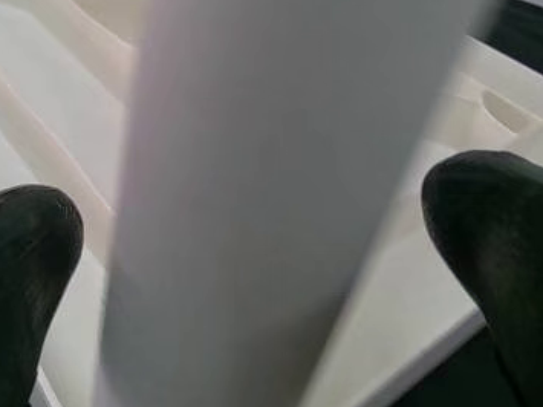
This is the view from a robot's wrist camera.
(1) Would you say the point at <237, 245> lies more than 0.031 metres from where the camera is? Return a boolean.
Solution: True
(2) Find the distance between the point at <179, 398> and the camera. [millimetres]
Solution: 88
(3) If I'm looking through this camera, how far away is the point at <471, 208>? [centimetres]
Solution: 8.7
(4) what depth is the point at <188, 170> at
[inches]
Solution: 2.9
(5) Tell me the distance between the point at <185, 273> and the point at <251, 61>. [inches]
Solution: 1.2
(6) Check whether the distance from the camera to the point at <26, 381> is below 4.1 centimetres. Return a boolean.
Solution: False
